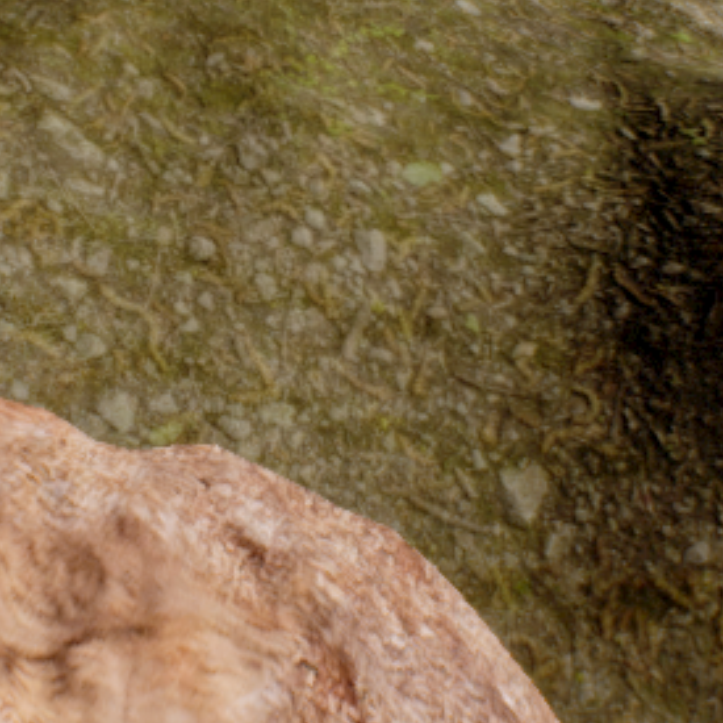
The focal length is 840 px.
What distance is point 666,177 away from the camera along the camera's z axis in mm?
27878

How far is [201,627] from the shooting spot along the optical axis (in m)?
17.1

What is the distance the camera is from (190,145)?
23.7 meters

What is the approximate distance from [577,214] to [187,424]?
559 inches

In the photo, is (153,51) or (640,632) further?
(153,51)

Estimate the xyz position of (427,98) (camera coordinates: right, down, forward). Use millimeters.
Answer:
(2255, -9247, 28616)

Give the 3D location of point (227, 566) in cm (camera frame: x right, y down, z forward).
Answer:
(-281, 396, 1786)

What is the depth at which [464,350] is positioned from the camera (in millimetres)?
23982

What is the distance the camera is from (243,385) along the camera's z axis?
2108 centimetres

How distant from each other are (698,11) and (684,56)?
6.95 m

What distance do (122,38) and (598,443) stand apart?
18.0m

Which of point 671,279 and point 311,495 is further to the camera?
point 671,279

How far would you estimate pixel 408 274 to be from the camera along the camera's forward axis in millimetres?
24542

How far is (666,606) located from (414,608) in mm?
6503

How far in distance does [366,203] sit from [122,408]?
32.6 feet

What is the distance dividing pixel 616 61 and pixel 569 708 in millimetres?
24735

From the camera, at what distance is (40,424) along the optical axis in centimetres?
1824

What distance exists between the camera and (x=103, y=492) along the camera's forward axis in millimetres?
17655

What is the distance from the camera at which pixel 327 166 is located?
25.2 m

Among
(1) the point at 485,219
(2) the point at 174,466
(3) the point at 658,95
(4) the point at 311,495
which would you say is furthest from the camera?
(3) the point at 658,95

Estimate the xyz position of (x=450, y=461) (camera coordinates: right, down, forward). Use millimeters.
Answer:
(2100, 2275, 22436)

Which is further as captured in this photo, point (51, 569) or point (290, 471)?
point (290, 471)

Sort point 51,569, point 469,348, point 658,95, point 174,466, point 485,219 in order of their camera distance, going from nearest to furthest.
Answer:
point 51,569
point 174,466
point 469,348
point 485,219
point 658,95
